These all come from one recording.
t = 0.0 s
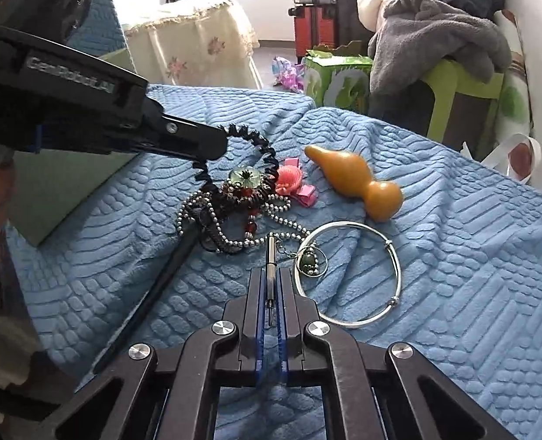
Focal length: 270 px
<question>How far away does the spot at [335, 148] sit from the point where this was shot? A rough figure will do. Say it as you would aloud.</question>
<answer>two hundred twenty-four millimetres</answer>
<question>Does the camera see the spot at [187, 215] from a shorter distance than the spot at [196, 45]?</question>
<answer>yes</answer>
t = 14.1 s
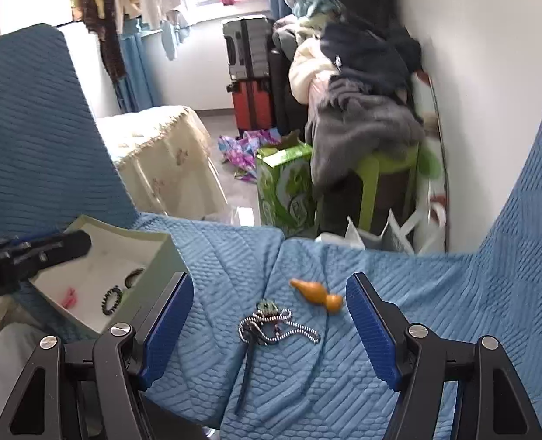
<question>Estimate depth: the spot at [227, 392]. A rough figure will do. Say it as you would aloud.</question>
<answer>two hundred eighty-seven millimetres</answer>
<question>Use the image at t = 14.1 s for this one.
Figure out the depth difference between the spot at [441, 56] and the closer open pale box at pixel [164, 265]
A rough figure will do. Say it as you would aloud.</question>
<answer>two hundred seventy-five millimetres</answer>
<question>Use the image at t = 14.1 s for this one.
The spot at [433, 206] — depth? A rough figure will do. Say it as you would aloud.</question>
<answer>six hundred seventy-one millimetres</answer>
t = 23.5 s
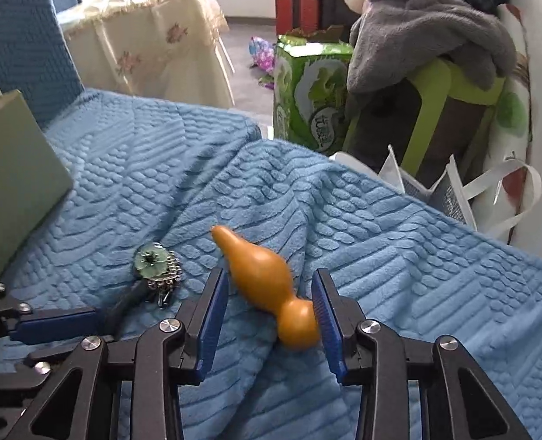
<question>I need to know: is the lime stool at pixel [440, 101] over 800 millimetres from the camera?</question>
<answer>no</answer>
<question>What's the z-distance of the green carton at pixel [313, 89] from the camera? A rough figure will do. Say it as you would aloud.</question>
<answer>five hundred eighty-two millimetres</answer>
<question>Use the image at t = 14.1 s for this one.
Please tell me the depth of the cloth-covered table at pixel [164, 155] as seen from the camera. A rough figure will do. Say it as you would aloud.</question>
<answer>seven hundred twenty-eight millimetres</answer>
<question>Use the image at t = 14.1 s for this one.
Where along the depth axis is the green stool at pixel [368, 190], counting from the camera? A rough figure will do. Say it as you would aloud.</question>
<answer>seven hundred one millimetres</answer>
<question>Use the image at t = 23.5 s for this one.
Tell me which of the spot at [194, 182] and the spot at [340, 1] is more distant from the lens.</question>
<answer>the spot at [340, 1]</answer>
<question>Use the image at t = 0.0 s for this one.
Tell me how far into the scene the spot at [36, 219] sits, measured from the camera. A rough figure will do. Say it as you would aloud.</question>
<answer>one hundred seventy millimetres</answer>
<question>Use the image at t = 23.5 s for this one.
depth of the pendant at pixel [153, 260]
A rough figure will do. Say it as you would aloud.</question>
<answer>one hundred forty-eight millimetres</answer>
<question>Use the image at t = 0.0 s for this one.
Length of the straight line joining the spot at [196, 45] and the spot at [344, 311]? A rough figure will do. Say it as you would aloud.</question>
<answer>six hundred seventy-four millimetres</answer>
